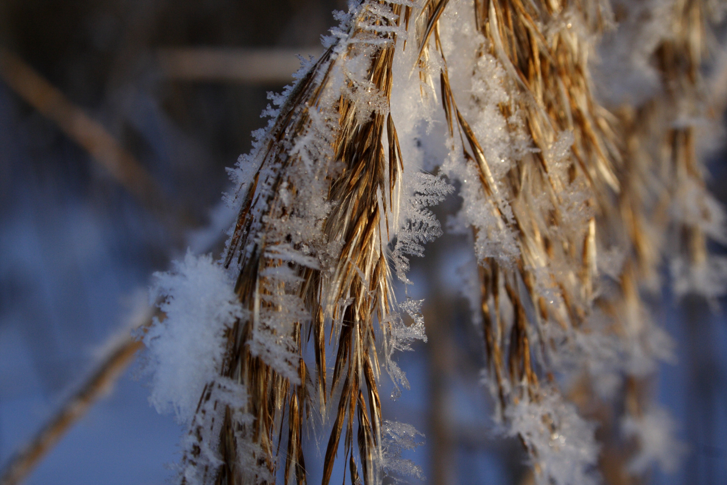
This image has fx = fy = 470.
camera depth of pixel (430, 64) (centimeters):
8.0
the clump of frost on grass at pixel (189, 332) distance from viewpoint (centimeters):
7.0
estimated 3D distance, the clump of frost on grass at pixel (189, 332) to pixel (274, 245) (centimeters):
1.9
depth reading for pixel (474, 28) (centimeters):
8.7
pixel (238, 311) distance to camera (centimeters):
6.9
spatial distance pixel (474, 28) to pixel (430, 64) (centimeters):
1.5
camera-to-pixel (274, 245) distance (centimeters):
6.8
